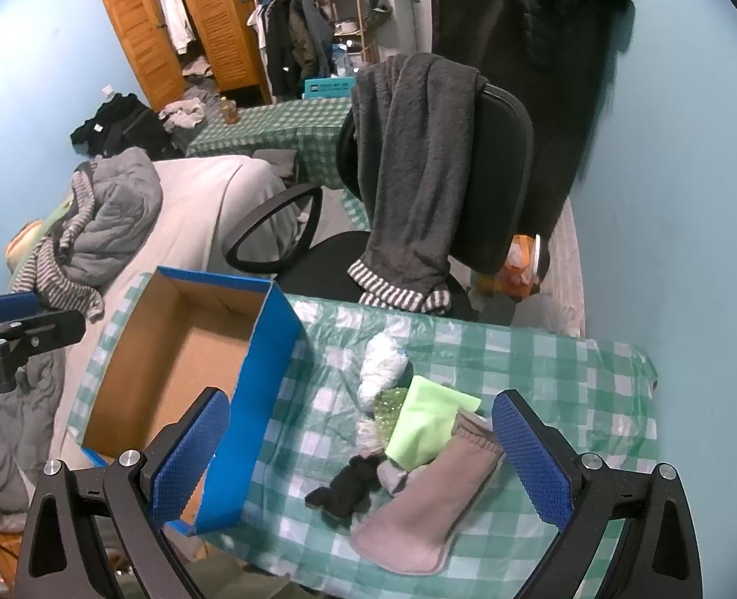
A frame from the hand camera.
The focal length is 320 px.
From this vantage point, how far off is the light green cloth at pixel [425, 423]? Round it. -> 12 inches
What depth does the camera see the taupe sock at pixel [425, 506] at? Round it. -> 10 inches
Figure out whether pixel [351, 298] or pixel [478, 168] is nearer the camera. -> Pixel [478, 168]
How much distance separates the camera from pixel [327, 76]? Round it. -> 67 inches
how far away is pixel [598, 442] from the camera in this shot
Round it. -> 12 inches
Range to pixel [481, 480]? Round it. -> 10 inches
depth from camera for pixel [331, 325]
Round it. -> 18 inches
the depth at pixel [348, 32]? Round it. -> 62 inches
